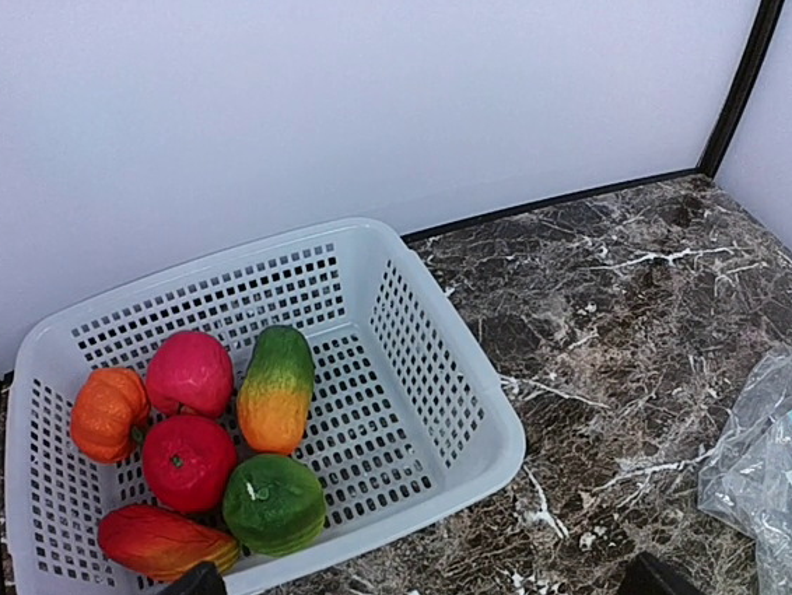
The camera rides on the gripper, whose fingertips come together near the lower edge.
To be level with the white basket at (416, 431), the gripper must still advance 27 centimetres.
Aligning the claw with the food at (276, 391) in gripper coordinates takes 11 centimetres left and 9 centimetres down.
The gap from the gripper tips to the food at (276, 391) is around 28 centimetres.
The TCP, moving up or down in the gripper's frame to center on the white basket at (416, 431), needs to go 14 centimetres down.
